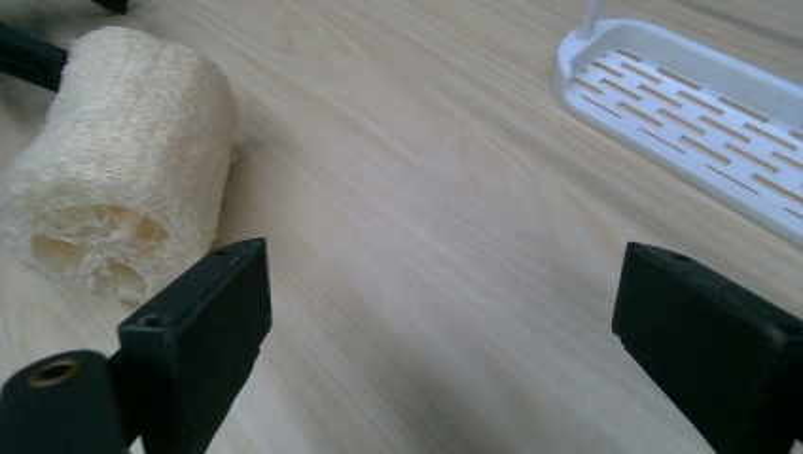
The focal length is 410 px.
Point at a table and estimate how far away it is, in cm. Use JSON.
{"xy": [427, 190], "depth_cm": 18.0}
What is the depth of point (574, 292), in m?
0.152
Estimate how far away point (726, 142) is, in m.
0.182
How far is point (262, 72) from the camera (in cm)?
23.0
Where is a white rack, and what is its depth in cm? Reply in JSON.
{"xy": [699, 93], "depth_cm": 19.9}
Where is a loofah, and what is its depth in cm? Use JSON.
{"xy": [118, 161], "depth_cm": 12.3}
